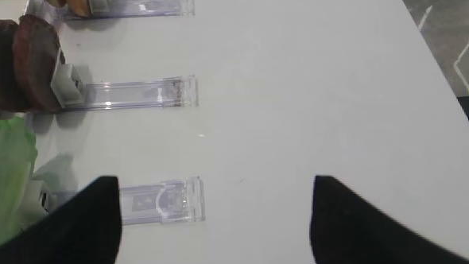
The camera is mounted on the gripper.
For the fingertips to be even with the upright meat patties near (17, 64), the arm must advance 21.8cm.
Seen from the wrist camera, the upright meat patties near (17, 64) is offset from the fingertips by 16.5cm left.
